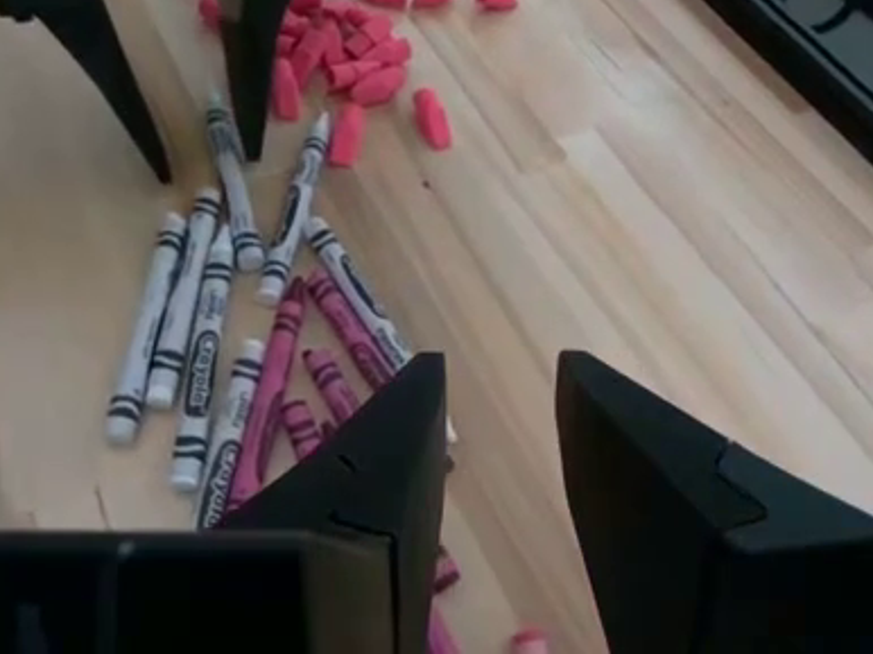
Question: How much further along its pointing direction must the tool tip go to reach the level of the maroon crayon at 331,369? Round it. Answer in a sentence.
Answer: The axial distance from the jaws to the maroon crayon at 331,369 is 0.11 m.

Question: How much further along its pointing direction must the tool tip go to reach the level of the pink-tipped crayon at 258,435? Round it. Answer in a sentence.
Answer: The axial distance from the jaws to the pink-tipped crayon at 258,435 is 0.08 m.

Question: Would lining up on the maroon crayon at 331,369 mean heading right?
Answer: no

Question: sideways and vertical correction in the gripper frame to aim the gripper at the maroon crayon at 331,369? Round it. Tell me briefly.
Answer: It's 0.04 m left and 0.06 m down.

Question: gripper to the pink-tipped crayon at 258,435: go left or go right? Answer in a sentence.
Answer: In the photo, the pink-tipped crayon at 258,435 is found to the left of the gripper.

